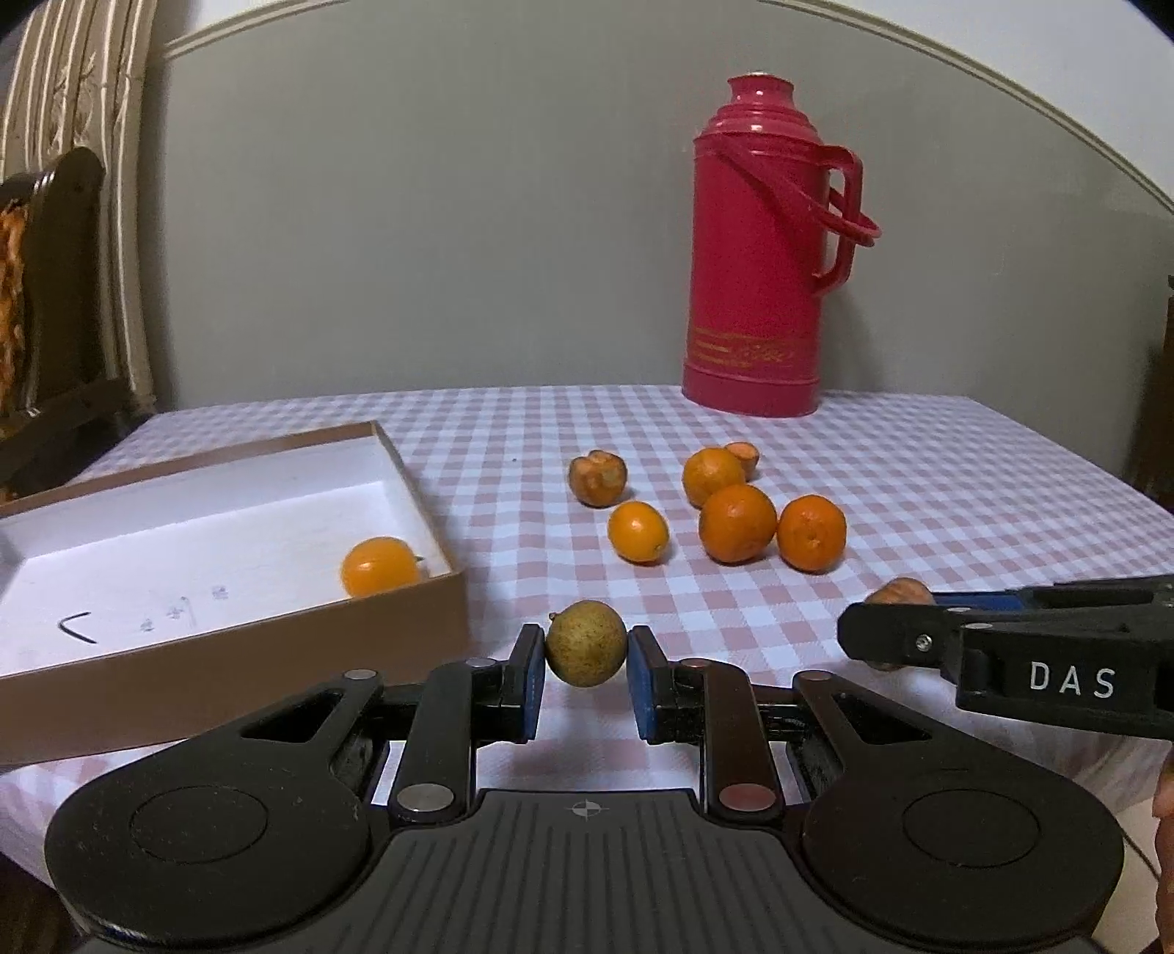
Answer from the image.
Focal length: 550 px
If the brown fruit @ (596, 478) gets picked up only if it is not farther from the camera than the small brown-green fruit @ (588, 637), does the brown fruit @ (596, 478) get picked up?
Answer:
No.
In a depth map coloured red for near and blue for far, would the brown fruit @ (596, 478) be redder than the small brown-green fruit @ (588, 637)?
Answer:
No.
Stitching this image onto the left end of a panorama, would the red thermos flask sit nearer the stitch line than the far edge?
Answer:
Yes.
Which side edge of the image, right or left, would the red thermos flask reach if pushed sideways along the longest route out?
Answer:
Left.
